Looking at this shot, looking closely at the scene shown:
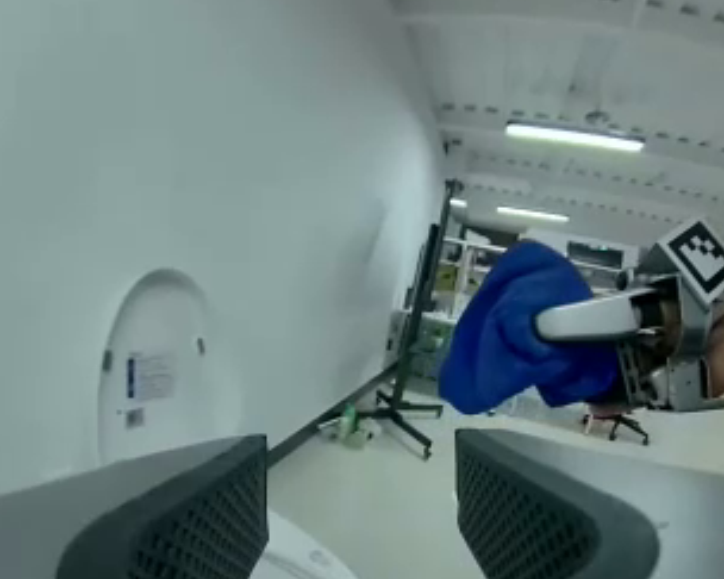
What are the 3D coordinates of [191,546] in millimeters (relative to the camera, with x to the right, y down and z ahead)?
(-34, 53, 61)

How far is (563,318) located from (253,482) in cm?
22.6

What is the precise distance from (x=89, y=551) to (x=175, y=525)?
0.018 metres

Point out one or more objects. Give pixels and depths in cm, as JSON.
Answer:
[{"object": "blue cloth", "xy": [520, 327], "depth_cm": 24.3}]

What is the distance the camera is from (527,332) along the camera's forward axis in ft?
0.793

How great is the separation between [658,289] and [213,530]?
29.4cm

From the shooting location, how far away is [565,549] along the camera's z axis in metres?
0.055

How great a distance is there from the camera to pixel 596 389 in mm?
244

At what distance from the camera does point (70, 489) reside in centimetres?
5.3

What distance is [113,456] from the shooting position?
23.68 inches

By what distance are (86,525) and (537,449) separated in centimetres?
9.2

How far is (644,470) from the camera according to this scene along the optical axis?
5.8cm

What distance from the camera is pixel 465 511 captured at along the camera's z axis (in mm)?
93

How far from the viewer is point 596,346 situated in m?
0.238

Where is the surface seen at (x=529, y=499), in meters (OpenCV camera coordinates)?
(0.035, 0.044, 0.066)
